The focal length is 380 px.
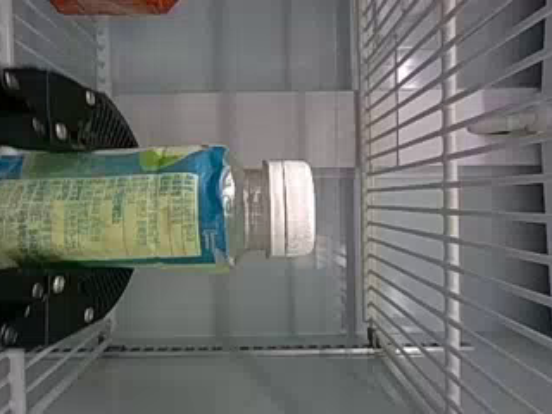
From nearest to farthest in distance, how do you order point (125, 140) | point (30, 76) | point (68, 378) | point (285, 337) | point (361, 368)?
point (30, 76)
point (125, 140)
point (68, 378)
point (361, 368)
point (285, 337)

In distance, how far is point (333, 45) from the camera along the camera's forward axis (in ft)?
1.41

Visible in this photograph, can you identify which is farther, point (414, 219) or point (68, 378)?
point (414, 219)

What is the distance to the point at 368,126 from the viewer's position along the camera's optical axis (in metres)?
0.39

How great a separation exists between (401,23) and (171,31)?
24.9 cm

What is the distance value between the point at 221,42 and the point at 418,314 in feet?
1.24

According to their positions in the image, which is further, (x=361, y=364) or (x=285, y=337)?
(x=285, y=337)

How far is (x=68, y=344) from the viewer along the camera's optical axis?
1.242 feet

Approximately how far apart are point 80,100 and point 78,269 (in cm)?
6.4

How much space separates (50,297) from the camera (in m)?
0.12

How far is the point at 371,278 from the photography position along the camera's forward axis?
407mm

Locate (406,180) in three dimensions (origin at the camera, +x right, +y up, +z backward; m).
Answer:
(0.144, 0.030, -0.423)

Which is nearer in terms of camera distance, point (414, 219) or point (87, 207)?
point (87, 207)

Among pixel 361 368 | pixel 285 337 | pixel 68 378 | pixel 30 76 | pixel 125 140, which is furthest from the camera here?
pixel 285 337

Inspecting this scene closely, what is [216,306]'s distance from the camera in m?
0.43

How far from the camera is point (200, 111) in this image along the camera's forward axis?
40.5 centimetres

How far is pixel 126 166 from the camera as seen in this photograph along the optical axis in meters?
0.14

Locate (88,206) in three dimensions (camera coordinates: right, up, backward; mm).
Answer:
(-66, 0, -129)

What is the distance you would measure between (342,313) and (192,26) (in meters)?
0.37

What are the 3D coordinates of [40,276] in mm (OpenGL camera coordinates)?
(-76, -23, -116)

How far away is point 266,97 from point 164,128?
0.381 feet

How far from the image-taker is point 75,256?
0.13m

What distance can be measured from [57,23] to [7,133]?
12.78 inches
